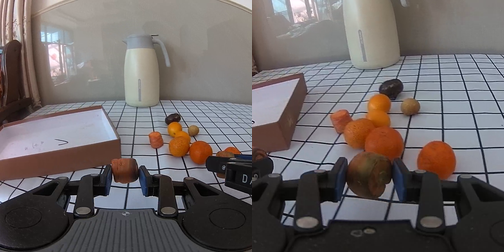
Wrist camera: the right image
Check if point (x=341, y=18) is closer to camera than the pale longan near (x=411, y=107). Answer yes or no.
No

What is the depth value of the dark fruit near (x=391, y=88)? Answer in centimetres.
About 34.0 centimetres

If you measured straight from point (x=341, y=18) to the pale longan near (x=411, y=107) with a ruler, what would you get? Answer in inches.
About 17.4 inches

